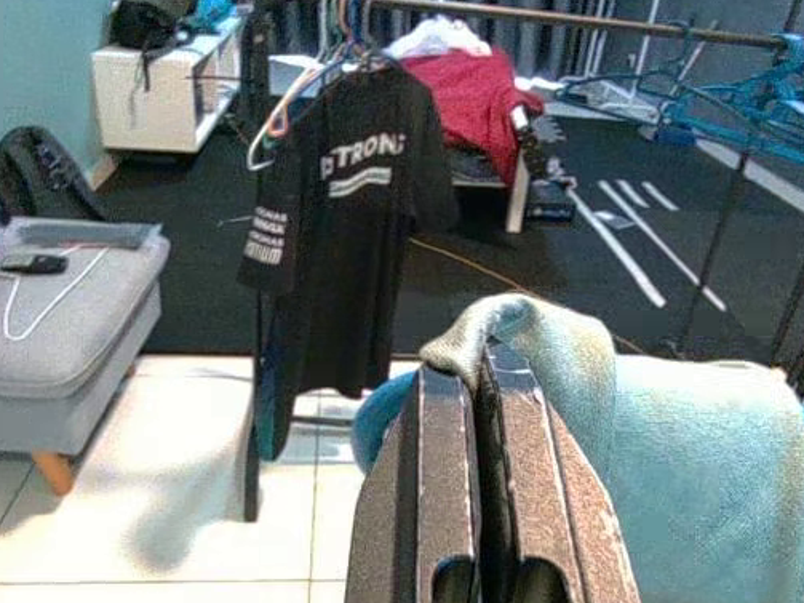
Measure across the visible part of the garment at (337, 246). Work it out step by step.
Real size ≈ 59.7 cm
Edges: (257, 424), (413, 77)
Size in pixels = √((413 − 257)² + (424 − 77)²) = 380 px
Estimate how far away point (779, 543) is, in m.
0.130
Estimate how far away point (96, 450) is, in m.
1.177
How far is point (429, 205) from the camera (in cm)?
99.4
